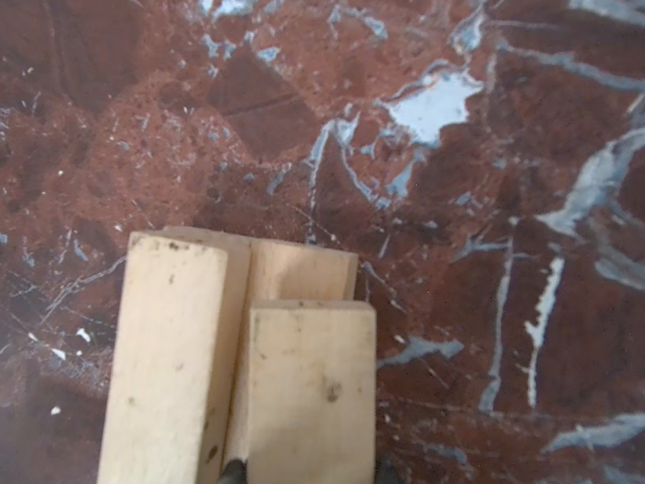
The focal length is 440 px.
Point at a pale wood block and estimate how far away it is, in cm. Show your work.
Position in the image: (313, 341)
Opposite edges: (249, 458), (374, 460)
Size in pixels = √((374 - 249)² + (460 - 458)²) = 125 px
Physical size ≈ 2.4 cm
Depth = focal length · physical size / size in pixels = 440 · 2.4 / 125 = 8.4 cm
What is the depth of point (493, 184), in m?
0.106
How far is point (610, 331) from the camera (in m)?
0.099
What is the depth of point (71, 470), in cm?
14.0
